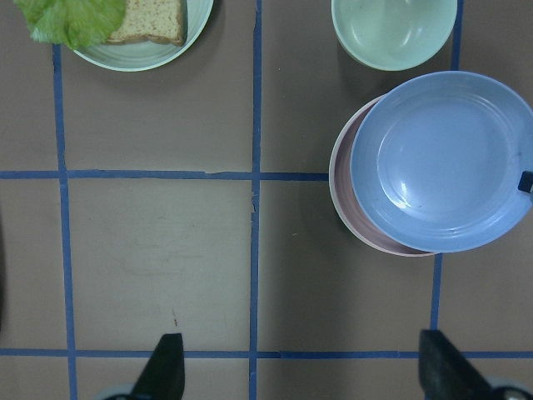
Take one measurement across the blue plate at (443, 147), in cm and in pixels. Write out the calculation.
Real size ≈ 19.5 cm
Opposite edges: (441, 72), (441, 252)
Size in the image = 252 − 72 = 180 px
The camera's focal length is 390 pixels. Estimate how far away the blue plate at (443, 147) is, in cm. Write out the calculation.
Distance = focal length × real size / size in the image = 390 × 19.5 / 180 = 42.2 cm
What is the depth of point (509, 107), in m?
0.41
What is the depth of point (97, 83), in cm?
47.2
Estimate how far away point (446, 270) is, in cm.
51.1
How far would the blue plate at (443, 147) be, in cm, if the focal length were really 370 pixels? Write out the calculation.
Distance = focal length × real size / size in the image = 370 × 19.5 / 180 = 40.1 cm
